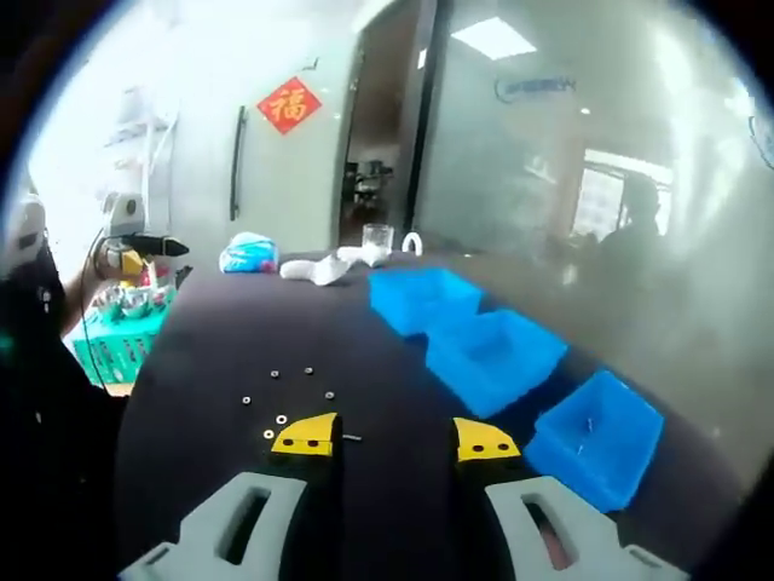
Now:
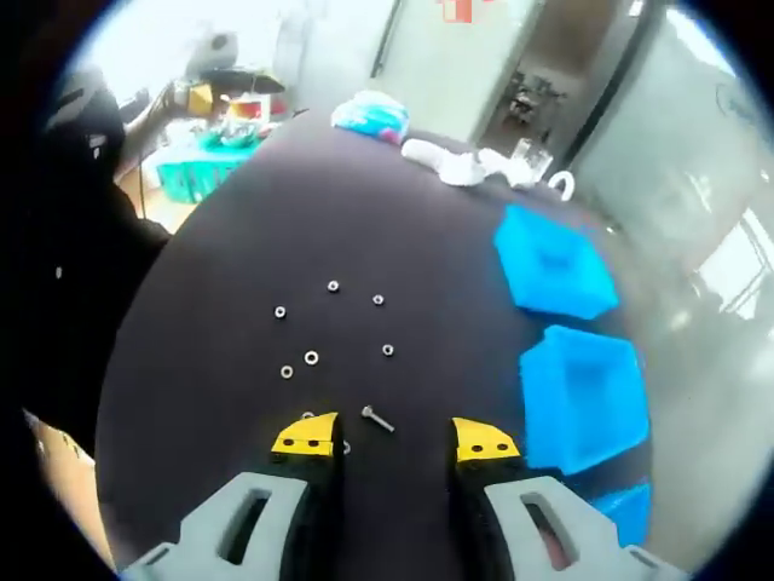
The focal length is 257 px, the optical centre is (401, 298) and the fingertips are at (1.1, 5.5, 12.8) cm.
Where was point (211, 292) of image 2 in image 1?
[186, 405]
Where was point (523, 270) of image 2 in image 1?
[399, 311]
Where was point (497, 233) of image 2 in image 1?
[371, 298]
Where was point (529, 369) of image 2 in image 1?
[435, 365]
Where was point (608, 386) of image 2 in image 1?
[506, 343]
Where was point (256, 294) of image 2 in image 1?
[223, 396]
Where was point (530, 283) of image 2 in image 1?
[408, 317]
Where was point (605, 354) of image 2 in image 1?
[491, 326]
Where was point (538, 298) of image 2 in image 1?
[417, 322]
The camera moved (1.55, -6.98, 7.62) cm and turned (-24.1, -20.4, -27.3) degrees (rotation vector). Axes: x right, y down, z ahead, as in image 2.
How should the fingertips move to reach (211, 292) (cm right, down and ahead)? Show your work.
In image 1: (186, 405)
Lens distortion: too large to triangulate
Depth by eye ≈ 17.3 cm
Right of the camera ≈ -16.0 cm
Down from the camera ≈ -0.5 cm
Offset = (right, down, depth) - fingertips = (-16.0, -0.5, 17.3) - (1.1, 5.5, 12.8) = (-17.1, -6.0, 4.5) cm
Would closing now pinch that exact spot? no
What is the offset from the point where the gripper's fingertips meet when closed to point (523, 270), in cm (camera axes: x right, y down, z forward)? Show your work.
In image 1: (399, 311)
Lens distortion: small
Corrected for the turn = (399, 311) rotated by (24.1, 20.4, 27.3) degrees = (517, 220)
Parallax in y = 220 - 270 = -50 px
Pixels from centre = 220 - 298 = -78 px
Depth = (focal length · move down - pixels from centre · move ahead) / parallax = (257 · (-6.98) - (-78) · 7.62) / (-50) = (-1793.86 - (-594.36)) / (-50) = -1199.5 / (-50) = 24.0 cm
Right of the camera ≈ 12.4 cm
Down from the camera ≈ -2.8 cm
Offset = (right, down, depth) - fingertips = (12.4, -2.8, 24.0) - (1.1, 5.5, 12.8) = (11.3, -8.3, 11.2) cm
Would closing now pinch that exact spot? no
